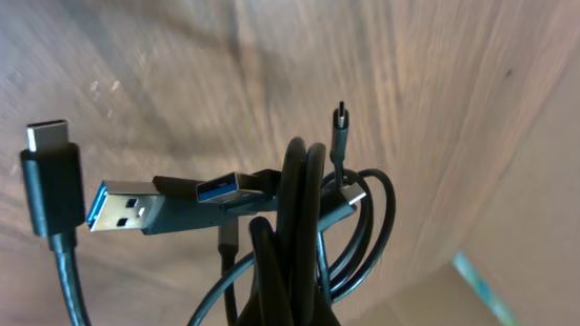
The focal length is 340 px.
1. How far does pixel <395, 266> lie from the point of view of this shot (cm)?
approx. 73.1 cm
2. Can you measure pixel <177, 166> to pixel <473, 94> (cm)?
approx. 31.6 cm
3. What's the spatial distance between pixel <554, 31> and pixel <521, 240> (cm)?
approx. 45.7 cm
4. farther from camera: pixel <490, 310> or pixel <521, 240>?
pixel <490, 310>
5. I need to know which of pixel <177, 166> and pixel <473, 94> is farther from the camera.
pixel <473, 94>
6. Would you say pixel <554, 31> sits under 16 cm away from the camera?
nope
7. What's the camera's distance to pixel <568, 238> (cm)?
approx. 55.1 cm
